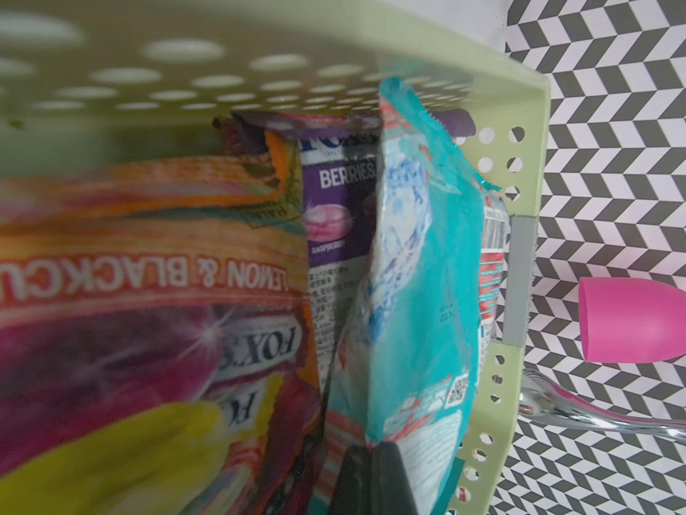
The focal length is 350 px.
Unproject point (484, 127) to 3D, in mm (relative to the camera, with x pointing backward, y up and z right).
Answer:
(-181, 64, 75)

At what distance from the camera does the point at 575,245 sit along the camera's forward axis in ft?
1.26

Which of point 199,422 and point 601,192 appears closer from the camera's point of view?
point 199,422

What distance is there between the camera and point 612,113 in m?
0.34

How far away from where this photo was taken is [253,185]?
84 mm

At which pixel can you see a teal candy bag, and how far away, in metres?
(421,282), 0.095 metres

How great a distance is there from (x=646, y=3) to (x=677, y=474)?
18.53 inches

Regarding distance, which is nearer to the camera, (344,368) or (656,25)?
(344,368)

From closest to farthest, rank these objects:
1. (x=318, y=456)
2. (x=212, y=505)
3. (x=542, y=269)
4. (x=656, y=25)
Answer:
1. (x=212, y=505)
2. (x=318, y=456)
3. (x=656, y=25)
4. (x=542, y=269)

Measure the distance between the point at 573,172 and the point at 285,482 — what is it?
1.329 feet

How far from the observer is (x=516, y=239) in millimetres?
189

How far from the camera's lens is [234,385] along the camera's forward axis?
79mm

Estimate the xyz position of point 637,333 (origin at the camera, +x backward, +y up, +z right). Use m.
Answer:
(-0.299, -0.062, 0.258)

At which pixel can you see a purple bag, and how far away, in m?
(340,202), 0.103 m

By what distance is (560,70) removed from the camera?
1.144 ft

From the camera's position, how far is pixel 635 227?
0.35m

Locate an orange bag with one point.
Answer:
[72, 309]

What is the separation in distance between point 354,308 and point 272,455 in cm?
4.1

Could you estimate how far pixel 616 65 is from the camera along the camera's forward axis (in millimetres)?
323

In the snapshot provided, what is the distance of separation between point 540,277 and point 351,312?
1.290 feet
